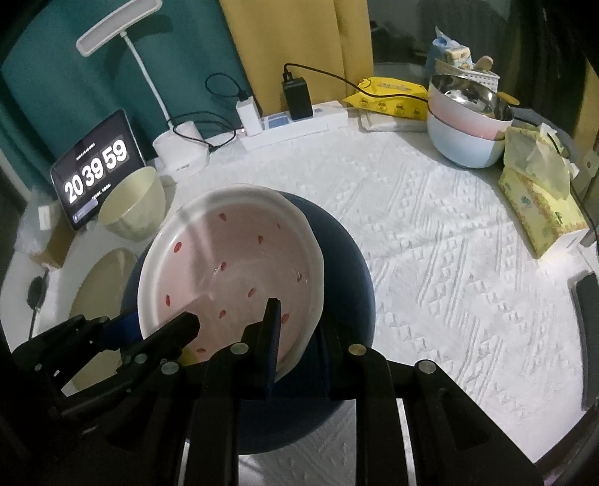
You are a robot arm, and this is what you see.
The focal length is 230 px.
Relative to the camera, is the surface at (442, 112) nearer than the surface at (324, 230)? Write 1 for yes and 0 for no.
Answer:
0
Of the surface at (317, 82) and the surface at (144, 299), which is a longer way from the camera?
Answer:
the surface at (317, 82)
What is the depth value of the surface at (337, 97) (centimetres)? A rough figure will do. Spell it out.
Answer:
thirty-six centimetres
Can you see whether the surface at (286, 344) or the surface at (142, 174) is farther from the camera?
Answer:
the surface at (142, 174)
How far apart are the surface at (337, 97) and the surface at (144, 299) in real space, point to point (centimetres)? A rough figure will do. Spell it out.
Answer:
forty-three centimetres
